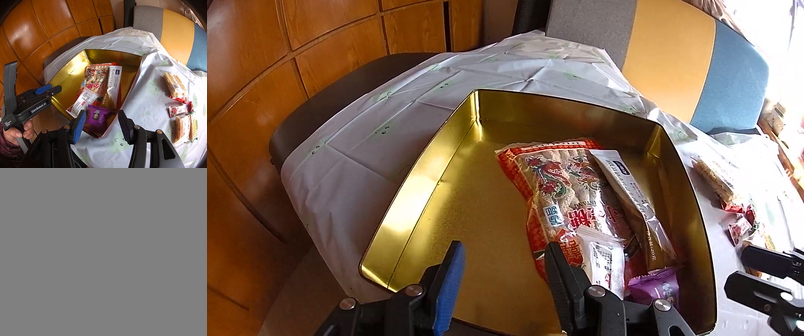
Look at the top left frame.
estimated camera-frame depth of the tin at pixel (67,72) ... 325 mm
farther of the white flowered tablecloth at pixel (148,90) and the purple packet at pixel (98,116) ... the white flowered tablecloth
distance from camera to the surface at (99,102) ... 209 mm
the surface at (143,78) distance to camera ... 241 mm
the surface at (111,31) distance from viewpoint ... 1089 mm
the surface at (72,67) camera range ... 339 mm
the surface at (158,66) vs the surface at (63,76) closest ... the surface at (158,66)
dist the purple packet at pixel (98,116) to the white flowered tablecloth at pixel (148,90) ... 164 mm
